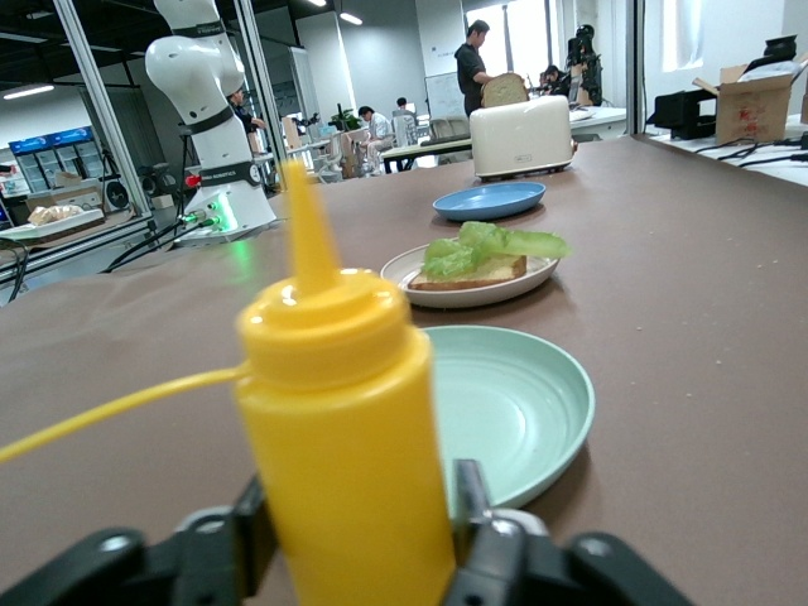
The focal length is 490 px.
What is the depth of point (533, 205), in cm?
82.4
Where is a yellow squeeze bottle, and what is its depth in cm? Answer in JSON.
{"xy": [335, 392], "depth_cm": 9.5}
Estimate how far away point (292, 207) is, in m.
0.099
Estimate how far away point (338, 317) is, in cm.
9.6
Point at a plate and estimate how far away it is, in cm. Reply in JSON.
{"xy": [514, 398], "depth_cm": 31.3}
